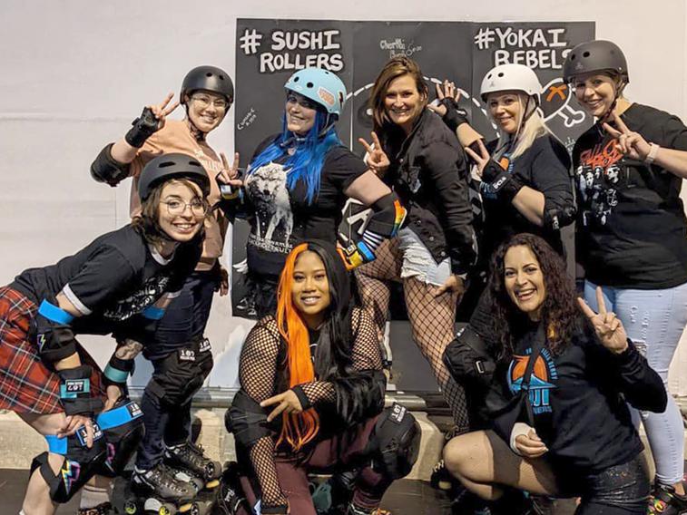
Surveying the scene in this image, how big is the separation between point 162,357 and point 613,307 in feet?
6.25

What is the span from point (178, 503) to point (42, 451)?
1.01 metres

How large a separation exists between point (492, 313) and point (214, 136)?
1.93m

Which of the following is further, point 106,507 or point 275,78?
point 275,78

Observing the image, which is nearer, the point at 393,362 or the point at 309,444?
the point at 309,444

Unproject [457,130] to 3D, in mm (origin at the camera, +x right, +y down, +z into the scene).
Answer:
(527, -588, 3982)

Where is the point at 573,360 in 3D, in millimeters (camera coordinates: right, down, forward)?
(814, 365, 3066)

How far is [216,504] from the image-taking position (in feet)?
12.6

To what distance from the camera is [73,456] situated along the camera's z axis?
311cm

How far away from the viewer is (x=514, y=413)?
10.9 feet

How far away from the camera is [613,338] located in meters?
2.87

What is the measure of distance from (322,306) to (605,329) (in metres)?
1.08

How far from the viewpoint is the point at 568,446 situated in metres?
3.09

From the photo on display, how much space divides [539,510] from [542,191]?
1352mm

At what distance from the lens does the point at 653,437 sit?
3.47 metres

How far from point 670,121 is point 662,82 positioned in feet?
3.17

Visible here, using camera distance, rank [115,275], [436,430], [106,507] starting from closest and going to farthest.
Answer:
[115,275] < [106,507] < [436,430]

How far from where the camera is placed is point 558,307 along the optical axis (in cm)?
312

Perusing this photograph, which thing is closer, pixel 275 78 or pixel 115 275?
pixel 115 275

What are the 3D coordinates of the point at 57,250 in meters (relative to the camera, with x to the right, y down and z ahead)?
(-1.51, -0.04, 4.55)

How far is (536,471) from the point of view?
10.7 feet

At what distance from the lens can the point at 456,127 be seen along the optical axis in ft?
13.2

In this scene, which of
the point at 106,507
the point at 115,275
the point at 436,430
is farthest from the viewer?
the point at 436,430
